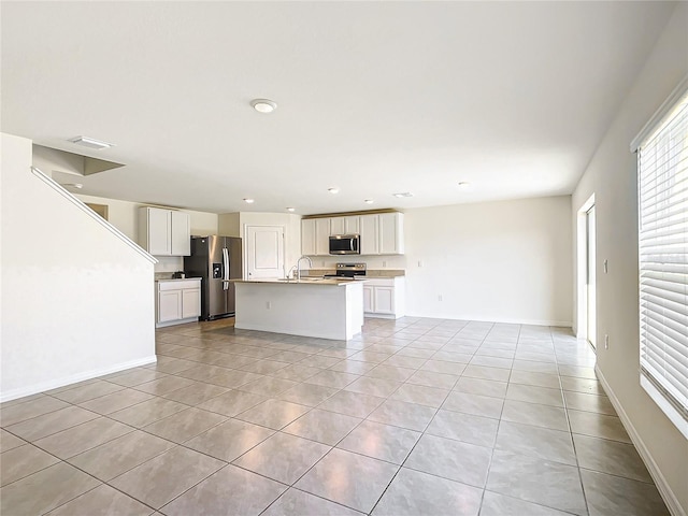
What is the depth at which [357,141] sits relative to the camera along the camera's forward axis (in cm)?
324

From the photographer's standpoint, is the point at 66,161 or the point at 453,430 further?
the point at 66,161

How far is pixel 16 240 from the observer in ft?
10.1

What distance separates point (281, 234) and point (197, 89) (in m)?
6.02

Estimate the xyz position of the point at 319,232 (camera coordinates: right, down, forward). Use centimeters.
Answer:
(-56, -58, 822)

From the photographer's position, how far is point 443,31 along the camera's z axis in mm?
1700

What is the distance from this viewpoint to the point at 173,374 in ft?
12.2

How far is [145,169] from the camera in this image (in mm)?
4160

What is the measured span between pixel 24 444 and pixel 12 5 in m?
2.52

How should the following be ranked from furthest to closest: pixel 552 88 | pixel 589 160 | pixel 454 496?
pixel 589 160 → pixel 552 88 → pixel 454 496

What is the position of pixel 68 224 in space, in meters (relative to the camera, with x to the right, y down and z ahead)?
(-2.67, -0.33, 3.44)

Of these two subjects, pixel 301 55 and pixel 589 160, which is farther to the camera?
pixel 589 160

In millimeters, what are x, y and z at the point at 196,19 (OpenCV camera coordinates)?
(-672, -1082, 1613)

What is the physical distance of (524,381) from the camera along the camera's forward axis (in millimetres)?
3424

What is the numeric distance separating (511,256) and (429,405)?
4.42m

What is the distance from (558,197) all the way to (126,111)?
6.29m

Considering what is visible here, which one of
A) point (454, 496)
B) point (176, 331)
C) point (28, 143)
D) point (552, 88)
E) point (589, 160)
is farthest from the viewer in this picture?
point (176, 331)

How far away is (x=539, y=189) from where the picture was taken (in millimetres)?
5445

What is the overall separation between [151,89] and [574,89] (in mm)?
2722

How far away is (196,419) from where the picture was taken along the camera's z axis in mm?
2648

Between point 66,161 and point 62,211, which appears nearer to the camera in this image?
point 62,211

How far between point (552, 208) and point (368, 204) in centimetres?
321

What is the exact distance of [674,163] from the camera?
5.36 feet
